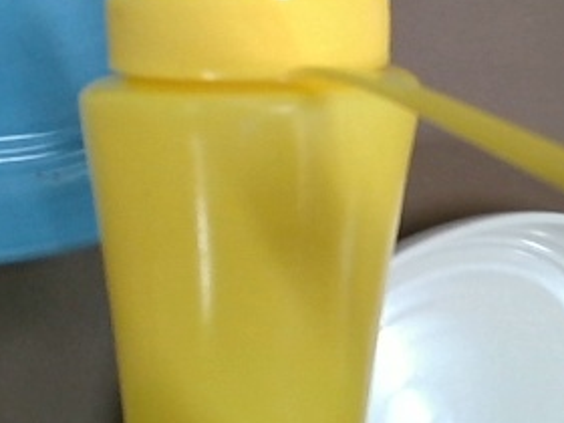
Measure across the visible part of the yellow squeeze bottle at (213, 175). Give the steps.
Physical size ≈ 3.8 cm
Edge pixels: (95, 191), (409, 151)
Size in pixels = √((409 − 95)² + (191 − 151)²) = 317 px
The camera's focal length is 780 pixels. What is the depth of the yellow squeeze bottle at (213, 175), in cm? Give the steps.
Distance from the camera = focal length × physical size / size in pixels = 780 × 3.8 / 317 = 9.4 cm
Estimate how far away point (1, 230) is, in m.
0.179
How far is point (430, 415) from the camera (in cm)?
27.9
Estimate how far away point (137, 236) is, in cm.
9.0
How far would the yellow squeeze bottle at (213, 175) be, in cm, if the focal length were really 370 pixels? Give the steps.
Distance from the camera = focal length × physical size / size in pixels = 370 × 3.8 / 317 = 4.4 cm
